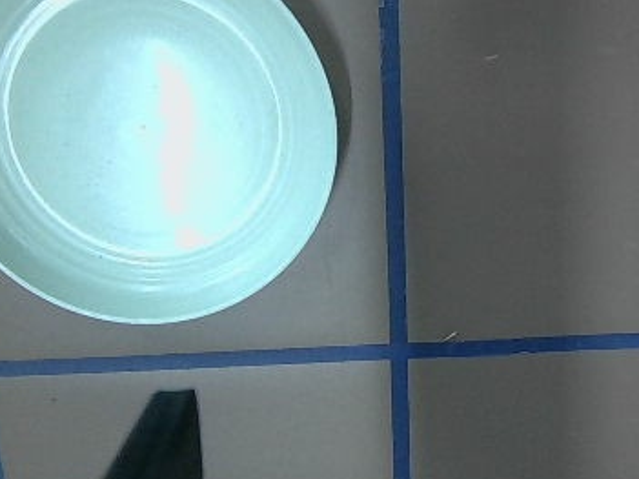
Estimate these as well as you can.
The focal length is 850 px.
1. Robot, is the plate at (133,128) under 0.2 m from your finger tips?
No.
